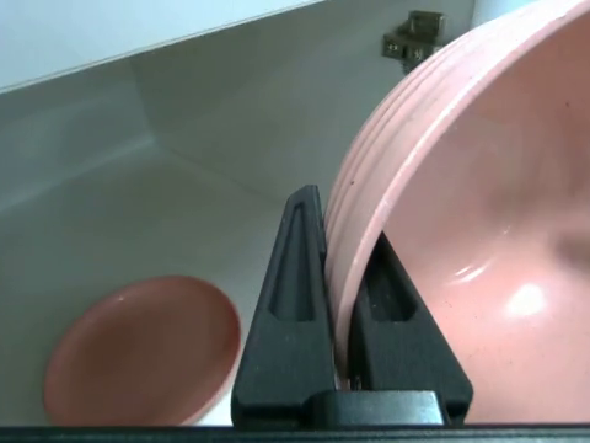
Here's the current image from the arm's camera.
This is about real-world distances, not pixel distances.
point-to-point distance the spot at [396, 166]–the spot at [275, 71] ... 15 inches.
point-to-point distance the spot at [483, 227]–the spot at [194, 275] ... 14 inches.
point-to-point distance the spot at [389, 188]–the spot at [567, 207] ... 5 inches.
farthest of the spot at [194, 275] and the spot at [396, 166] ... The spot at [194, 275].
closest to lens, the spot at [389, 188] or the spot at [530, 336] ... The spot at [389, 188].
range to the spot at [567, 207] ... 6 inches.
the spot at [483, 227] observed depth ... 6 inches.
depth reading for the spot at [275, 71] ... 16 inches.
